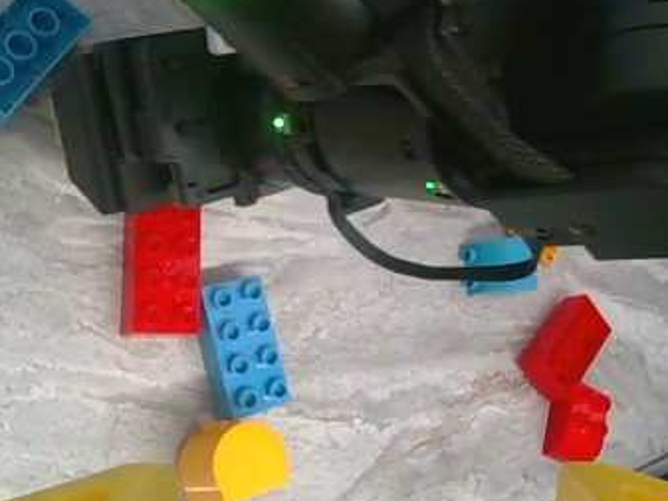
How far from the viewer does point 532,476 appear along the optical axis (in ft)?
1.552

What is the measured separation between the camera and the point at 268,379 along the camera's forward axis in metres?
0.374

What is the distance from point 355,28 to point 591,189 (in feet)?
0.214

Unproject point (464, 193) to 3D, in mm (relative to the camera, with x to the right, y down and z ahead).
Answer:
(35, -16, 207)

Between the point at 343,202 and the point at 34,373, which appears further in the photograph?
the point at 34,373

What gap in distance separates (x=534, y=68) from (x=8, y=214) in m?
0.248

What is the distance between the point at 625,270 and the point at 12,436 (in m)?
0.414

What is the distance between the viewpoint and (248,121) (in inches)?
10.38

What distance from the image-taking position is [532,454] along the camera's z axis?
47.6cm

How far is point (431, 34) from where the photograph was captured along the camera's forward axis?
170 millimetres

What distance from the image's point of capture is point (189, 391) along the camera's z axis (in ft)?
1.224

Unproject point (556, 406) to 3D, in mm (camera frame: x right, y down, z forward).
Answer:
(139, 97, 487)

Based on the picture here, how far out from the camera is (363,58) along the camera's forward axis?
0.186 meters

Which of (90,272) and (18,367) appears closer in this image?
(18,367)

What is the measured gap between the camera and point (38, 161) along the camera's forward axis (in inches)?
13.95

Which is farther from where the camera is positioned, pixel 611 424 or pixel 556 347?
pixel 611 424

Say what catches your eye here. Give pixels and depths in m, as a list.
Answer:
- blue brick (244,345): 0.371 m
- red brick (159,268): 0.356 m

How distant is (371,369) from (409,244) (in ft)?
0.255
